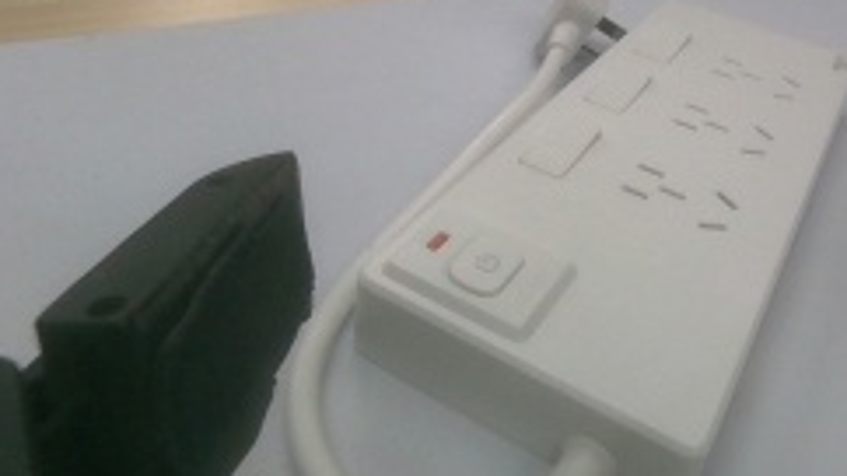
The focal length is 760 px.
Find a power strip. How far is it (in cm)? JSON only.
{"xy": [568, 292], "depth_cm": 17.7}
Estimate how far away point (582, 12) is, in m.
0.299
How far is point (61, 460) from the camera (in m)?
0.062
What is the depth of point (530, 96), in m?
0.263
